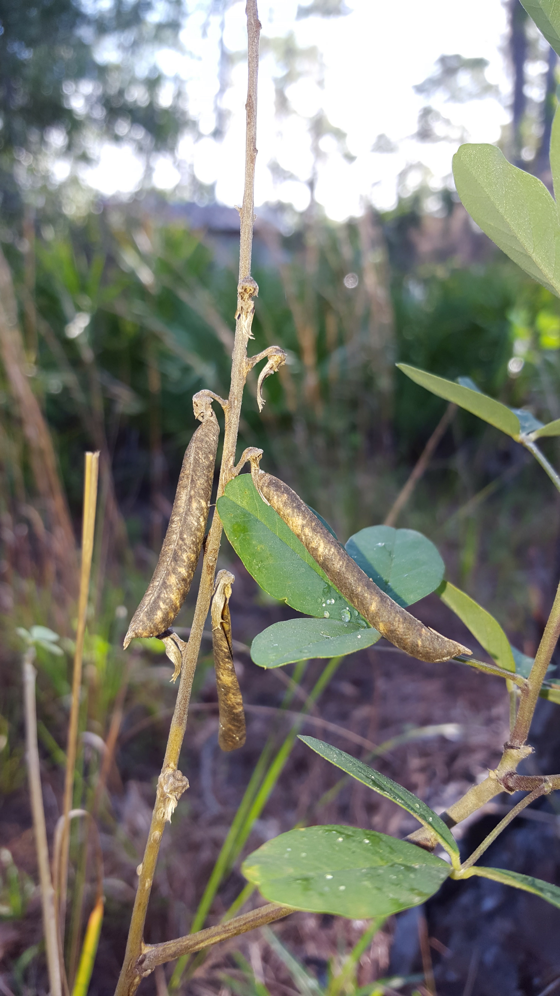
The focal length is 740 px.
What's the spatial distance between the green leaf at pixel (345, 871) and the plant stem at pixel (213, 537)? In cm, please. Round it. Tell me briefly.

Roughly 6 centimeters.

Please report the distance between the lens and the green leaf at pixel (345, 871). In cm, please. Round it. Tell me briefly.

11 centimeters from the camera.

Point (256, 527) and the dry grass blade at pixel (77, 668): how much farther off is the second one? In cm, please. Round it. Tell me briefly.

It's 5 centimeters farther away.

